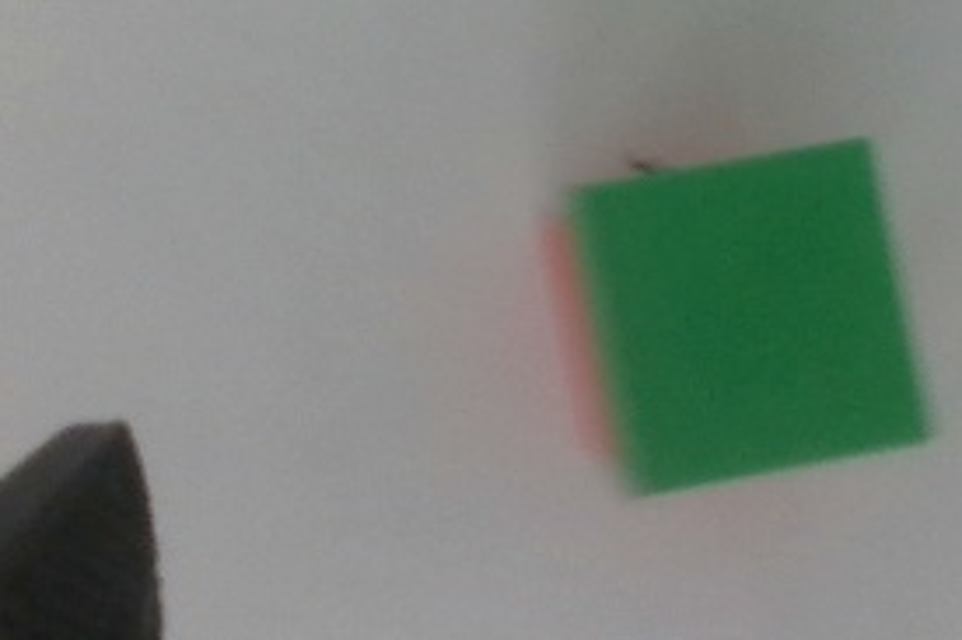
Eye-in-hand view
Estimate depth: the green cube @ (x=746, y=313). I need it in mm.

approx. 233 mm

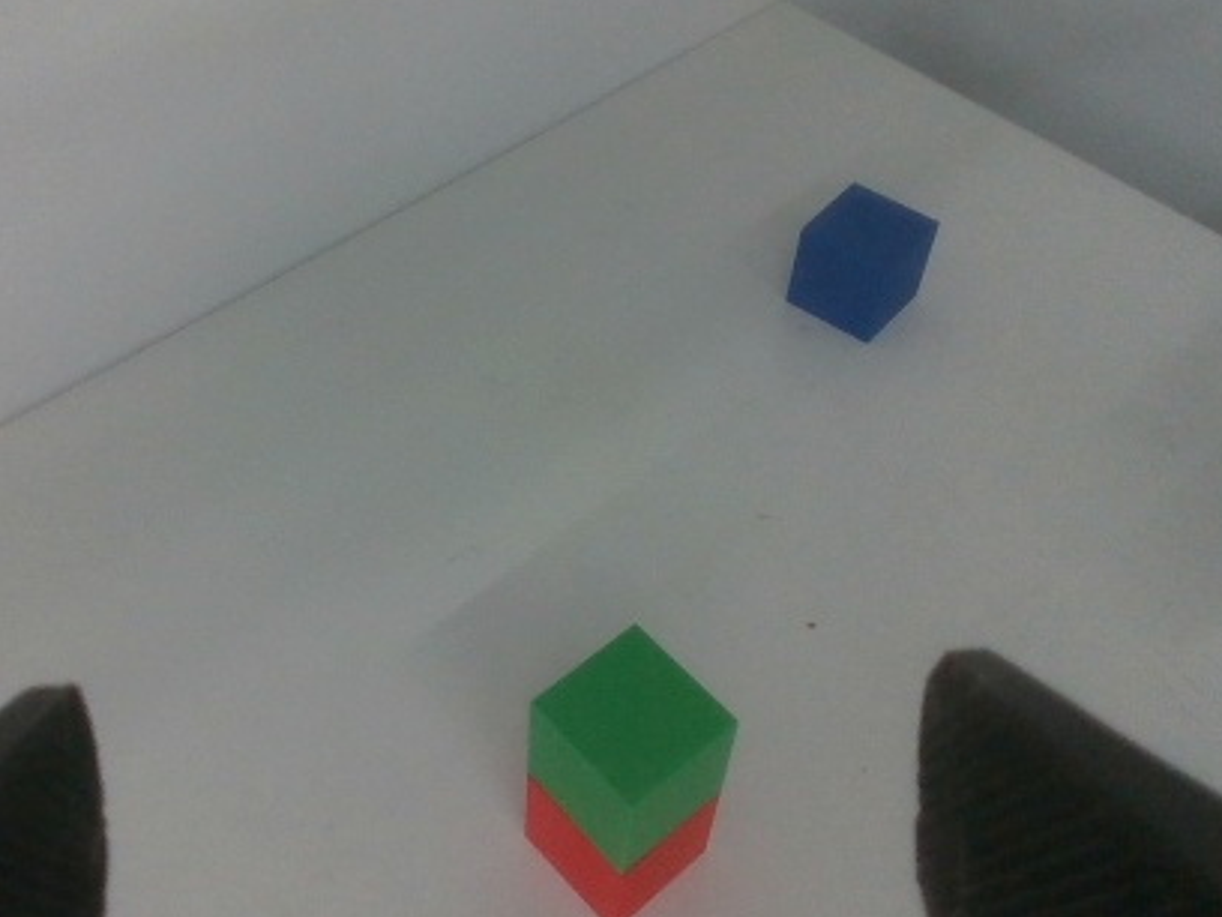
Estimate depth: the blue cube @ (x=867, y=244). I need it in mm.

approx. 689 mm

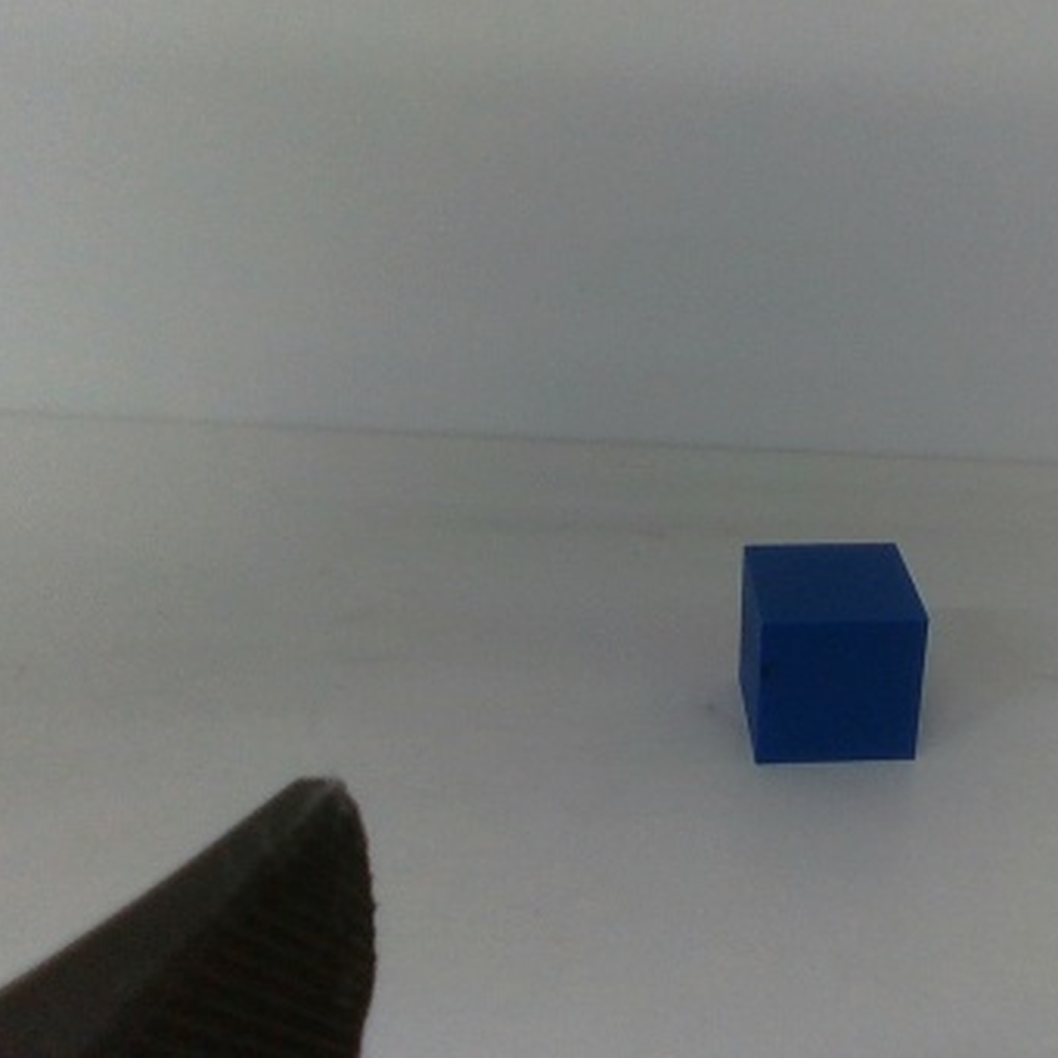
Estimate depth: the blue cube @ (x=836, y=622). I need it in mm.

approx. 409 mm

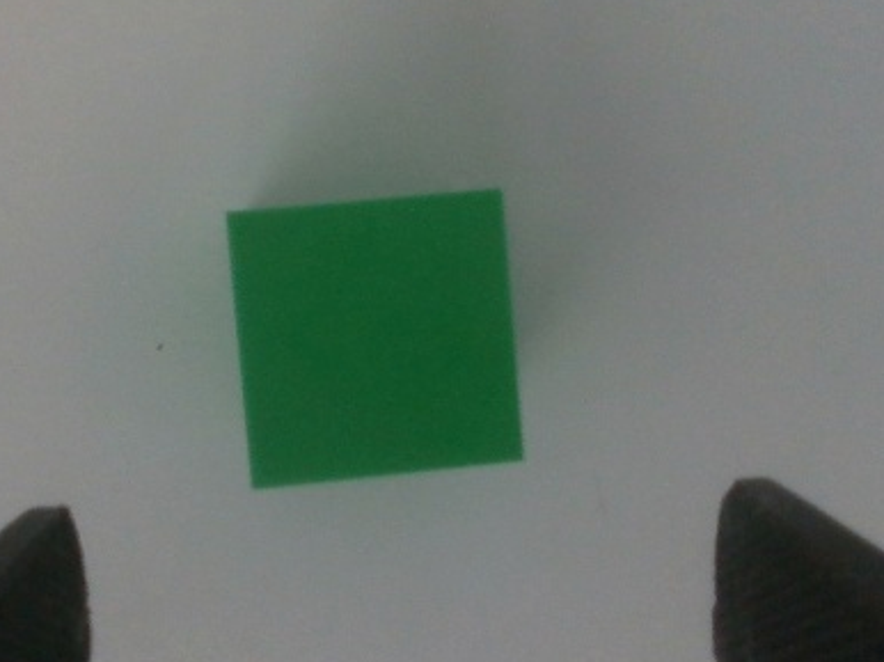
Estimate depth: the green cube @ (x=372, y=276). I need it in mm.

approx. 177 mm

